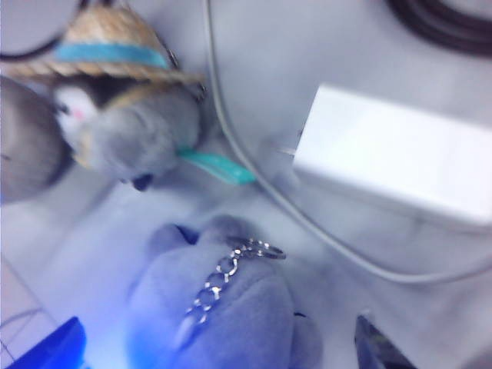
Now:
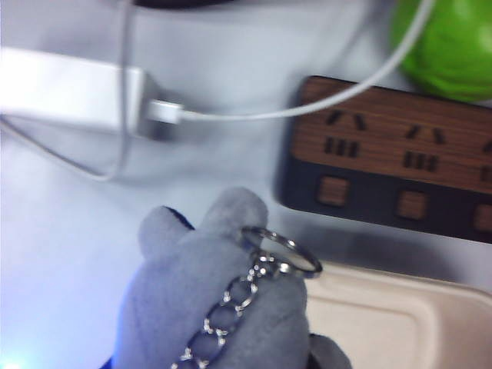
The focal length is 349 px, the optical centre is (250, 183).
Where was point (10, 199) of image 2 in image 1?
hidden
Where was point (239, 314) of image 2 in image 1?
moved
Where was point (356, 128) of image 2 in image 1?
out of view
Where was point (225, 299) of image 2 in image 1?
moved
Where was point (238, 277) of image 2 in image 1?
moved
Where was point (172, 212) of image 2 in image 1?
on the gripper
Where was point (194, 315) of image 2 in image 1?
moved
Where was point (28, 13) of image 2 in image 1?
[306, 47]
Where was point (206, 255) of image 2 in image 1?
moved
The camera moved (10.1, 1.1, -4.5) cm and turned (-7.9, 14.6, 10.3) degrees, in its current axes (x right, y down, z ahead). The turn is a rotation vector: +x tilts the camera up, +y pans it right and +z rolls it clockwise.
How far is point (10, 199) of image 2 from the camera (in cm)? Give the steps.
Match in image 1: hidden, so can't triangulate
Depth by eye ≈ 20.5 cm
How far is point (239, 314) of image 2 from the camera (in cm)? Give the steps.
Match in image 1: it moved, so can't triangulate
Depth by eye ≈ 8.0 cm
